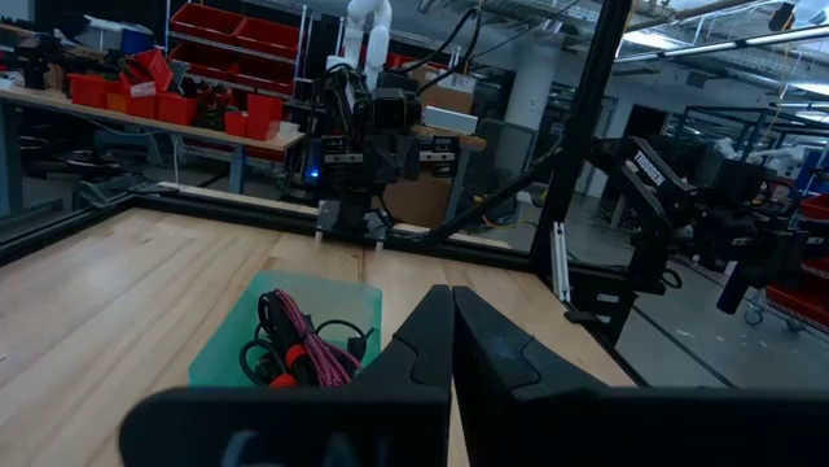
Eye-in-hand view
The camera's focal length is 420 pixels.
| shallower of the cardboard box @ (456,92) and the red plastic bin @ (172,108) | red plastic bin |
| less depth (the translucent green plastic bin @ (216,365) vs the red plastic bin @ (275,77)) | translucent green plastic bin |
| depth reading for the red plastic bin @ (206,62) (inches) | 142.5 |
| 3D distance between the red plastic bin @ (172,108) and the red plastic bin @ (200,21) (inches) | 77.1 |
